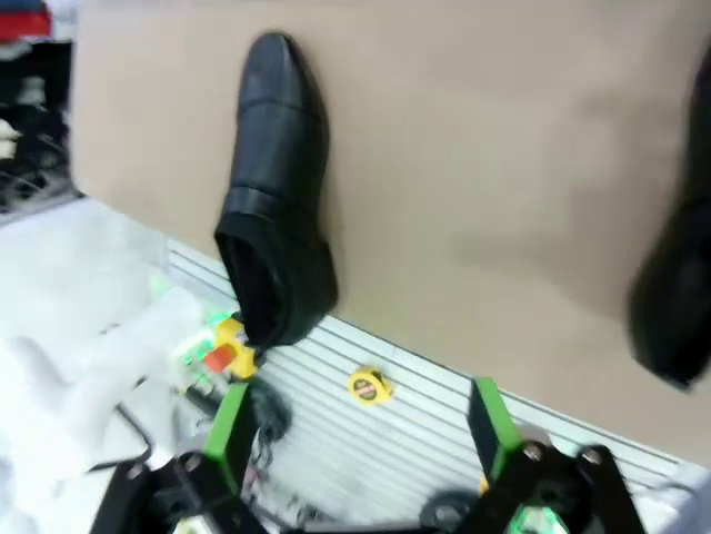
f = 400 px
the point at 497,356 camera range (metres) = 0.337
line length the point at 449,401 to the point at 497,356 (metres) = 0.237
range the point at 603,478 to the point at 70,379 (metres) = 0.664
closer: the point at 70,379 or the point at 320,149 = point at 320,149
